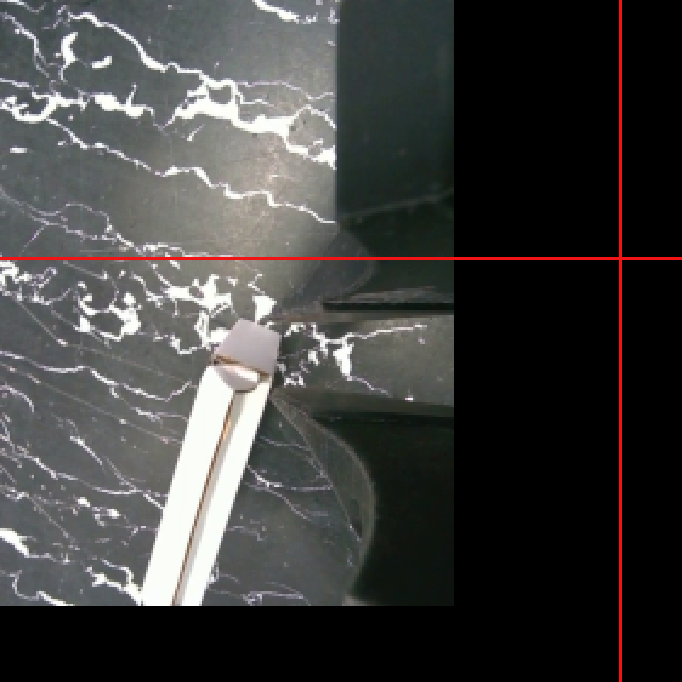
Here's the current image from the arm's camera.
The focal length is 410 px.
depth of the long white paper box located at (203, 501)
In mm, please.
About 160 mm
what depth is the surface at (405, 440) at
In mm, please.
About 77 mm
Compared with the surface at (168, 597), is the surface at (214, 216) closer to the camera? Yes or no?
No
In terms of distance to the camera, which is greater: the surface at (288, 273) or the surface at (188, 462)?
The surface at (288, 273)
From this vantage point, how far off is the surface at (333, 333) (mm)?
About 231 mm
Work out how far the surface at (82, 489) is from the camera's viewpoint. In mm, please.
About 269 mm
